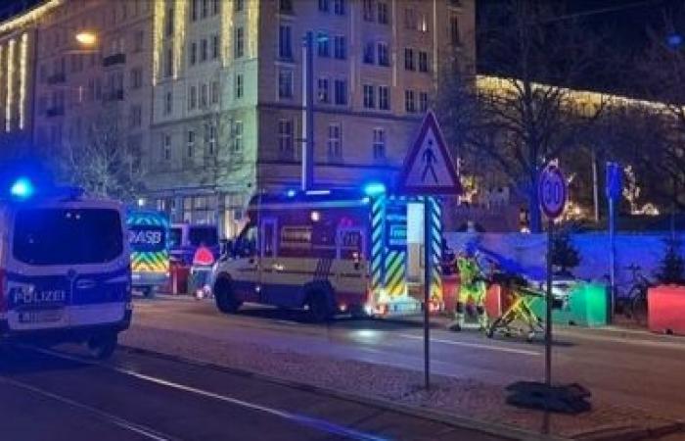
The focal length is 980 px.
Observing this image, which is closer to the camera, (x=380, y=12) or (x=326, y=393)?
(x=326, y=393)

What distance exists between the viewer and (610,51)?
40719 millimetres

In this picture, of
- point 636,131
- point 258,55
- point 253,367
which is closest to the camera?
point 253,367

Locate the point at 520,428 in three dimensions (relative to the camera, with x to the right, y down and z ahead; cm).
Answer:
(162, 189, 895)

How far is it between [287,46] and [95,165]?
14416 mm

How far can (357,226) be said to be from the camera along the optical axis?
20.7 metres

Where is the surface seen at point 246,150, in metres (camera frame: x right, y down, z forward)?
(-6.01, -4.36, 61.22)

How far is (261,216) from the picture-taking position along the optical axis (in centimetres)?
2325

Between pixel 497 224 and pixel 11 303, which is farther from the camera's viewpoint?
pixel 497 224

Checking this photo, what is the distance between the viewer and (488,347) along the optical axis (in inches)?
646

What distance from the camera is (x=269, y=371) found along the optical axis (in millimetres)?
12656

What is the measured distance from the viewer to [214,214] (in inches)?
2527

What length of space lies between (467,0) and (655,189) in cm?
3536

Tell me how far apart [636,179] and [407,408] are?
1400 inches

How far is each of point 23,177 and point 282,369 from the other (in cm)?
497

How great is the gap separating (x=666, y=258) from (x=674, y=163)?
11201 mm

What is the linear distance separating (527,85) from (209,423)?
33.0m

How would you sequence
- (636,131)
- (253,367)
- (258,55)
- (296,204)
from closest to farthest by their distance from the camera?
(253,367)
(296,204)
(636,131)
(258,55)

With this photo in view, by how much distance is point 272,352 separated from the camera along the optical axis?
14.7 m

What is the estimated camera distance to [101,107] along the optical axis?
7738 centimetres

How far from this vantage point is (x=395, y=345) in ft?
54.8

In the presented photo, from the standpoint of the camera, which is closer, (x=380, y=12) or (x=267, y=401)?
(x=267, y=401)

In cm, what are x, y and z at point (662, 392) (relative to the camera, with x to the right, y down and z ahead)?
(383, 206, 1178)
